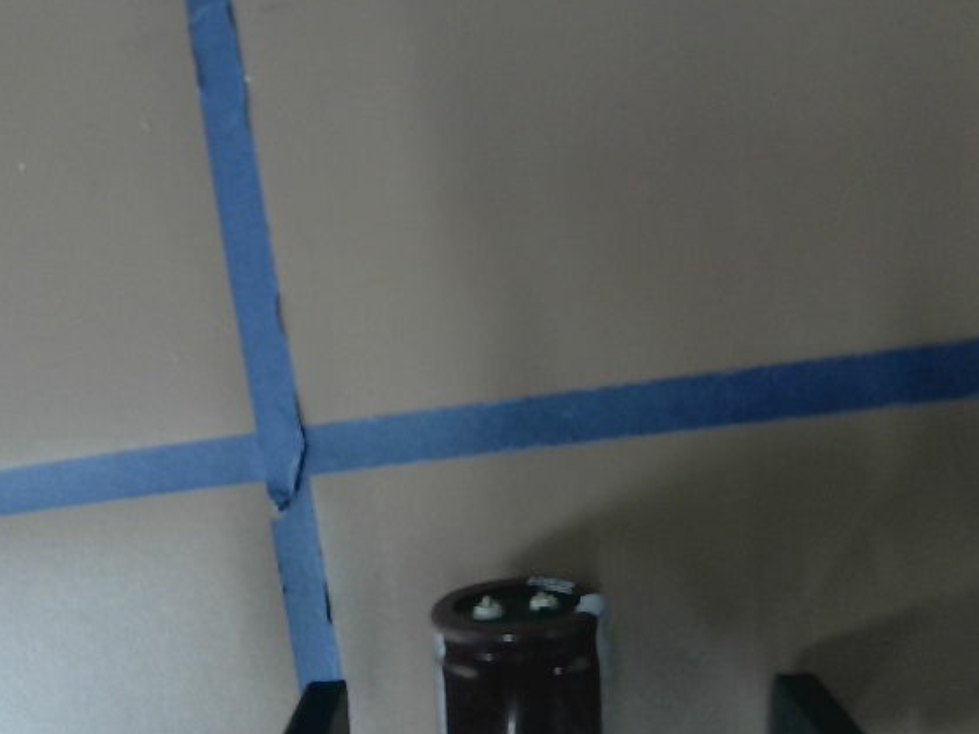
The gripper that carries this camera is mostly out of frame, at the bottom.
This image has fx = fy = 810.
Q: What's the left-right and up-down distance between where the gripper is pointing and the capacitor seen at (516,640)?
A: Left 0.9 centimeters, up 2.5 centimeters
